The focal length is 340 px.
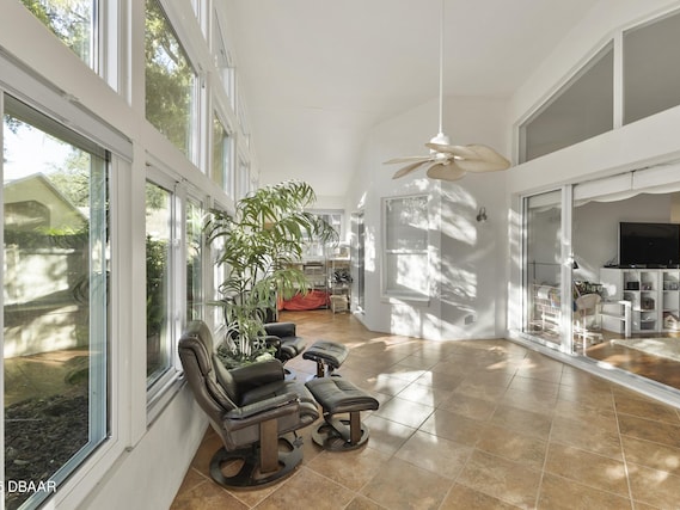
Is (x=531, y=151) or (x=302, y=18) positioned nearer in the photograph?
(x=302, y=18)

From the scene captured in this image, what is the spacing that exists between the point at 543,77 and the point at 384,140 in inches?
96.5

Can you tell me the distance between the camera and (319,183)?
30.2 feet

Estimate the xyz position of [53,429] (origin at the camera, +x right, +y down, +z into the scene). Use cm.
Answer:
(-97, 59, 115)

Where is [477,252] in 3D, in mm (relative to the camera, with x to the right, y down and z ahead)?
(2171, -38, 5327)

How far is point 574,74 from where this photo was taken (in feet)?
13.6

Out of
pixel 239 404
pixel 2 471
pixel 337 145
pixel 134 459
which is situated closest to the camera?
pixel 2 471

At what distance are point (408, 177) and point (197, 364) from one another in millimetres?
4592

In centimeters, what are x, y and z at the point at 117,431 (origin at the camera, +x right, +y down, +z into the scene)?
(-92, 73, 140)

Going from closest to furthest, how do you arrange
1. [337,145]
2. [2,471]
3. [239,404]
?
[2,471], [239,404], [337,145]

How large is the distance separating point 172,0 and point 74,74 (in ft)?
4.26

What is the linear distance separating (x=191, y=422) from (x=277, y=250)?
154 cm

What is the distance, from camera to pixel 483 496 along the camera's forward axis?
1951mm

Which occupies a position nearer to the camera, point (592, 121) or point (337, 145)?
point (592, 121)

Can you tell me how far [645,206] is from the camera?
192 inches

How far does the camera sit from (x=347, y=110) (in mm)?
5710

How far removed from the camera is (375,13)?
3519 mm

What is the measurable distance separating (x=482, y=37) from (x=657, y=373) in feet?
13.5

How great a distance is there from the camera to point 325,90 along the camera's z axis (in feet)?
16.7

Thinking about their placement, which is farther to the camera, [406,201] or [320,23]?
[406,201]

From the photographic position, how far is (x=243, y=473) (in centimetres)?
216

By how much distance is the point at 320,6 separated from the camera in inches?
135

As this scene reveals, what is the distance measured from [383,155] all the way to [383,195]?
2.30 ft
